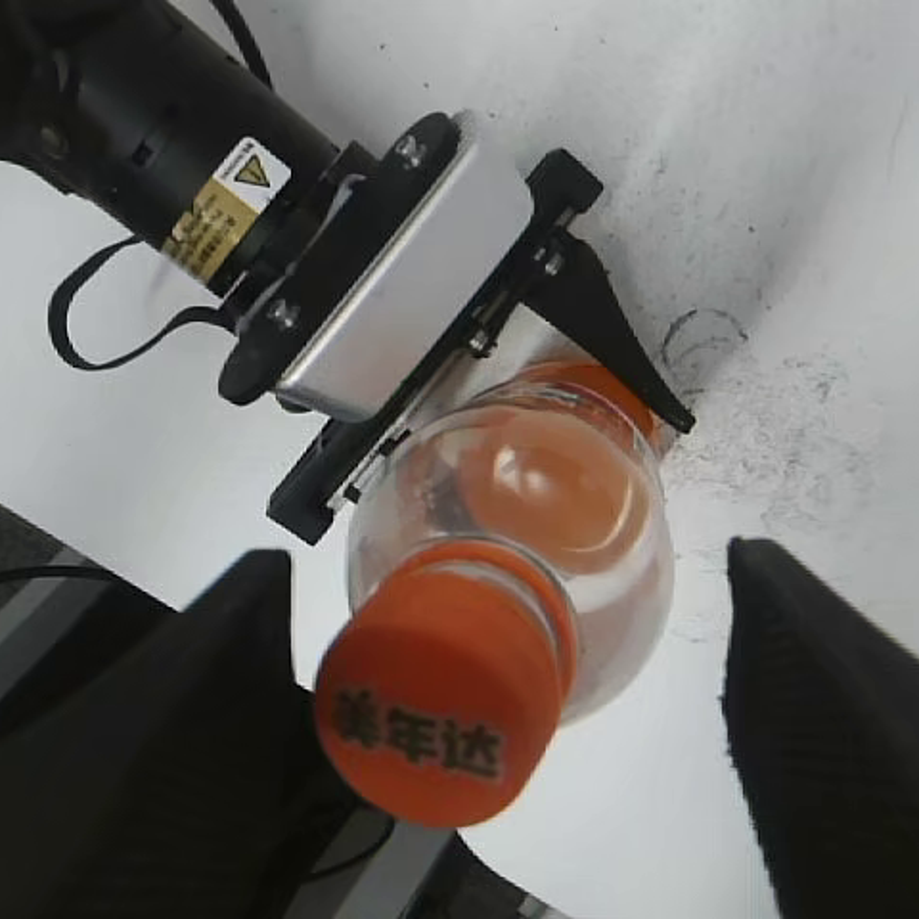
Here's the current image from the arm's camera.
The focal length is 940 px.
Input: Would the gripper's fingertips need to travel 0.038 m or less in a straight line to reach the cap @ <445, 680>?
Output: Yes.
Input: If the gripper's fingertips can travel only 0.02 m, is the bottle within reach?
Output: Yes.
